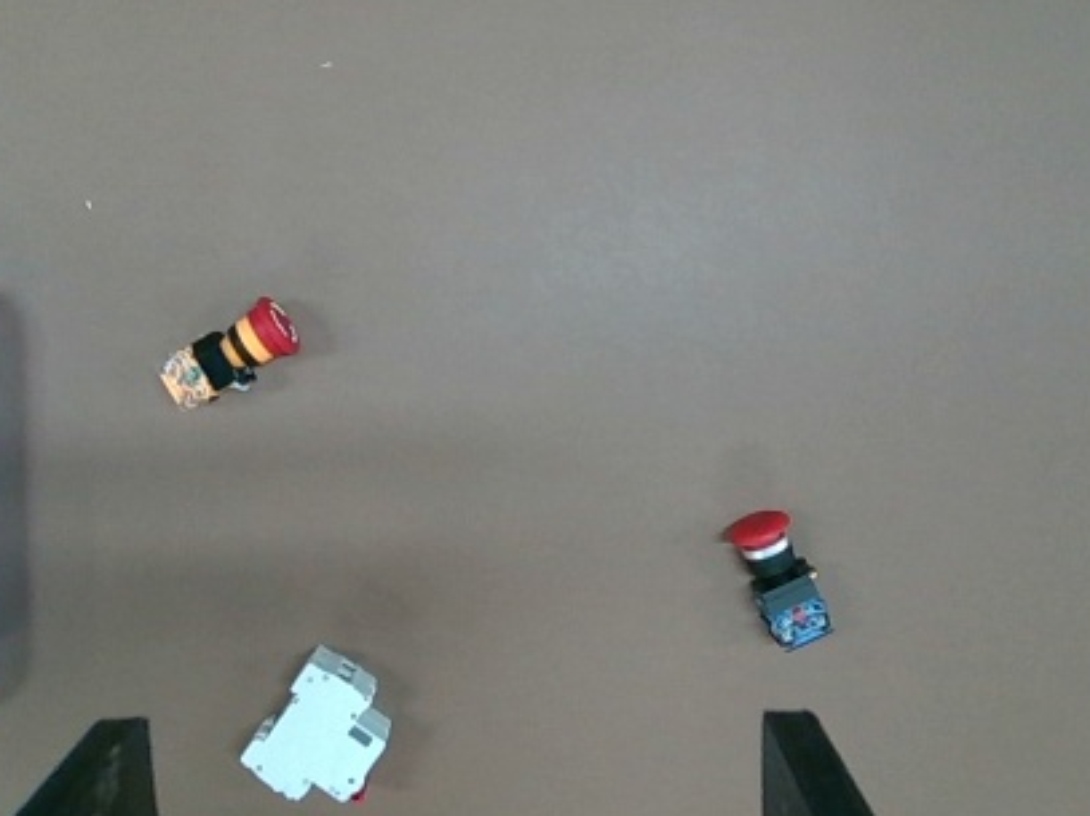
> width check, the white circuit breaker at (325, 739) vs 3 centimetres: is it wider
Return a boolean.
True
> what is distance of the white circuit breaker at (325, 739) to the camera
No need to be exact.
24 inches.
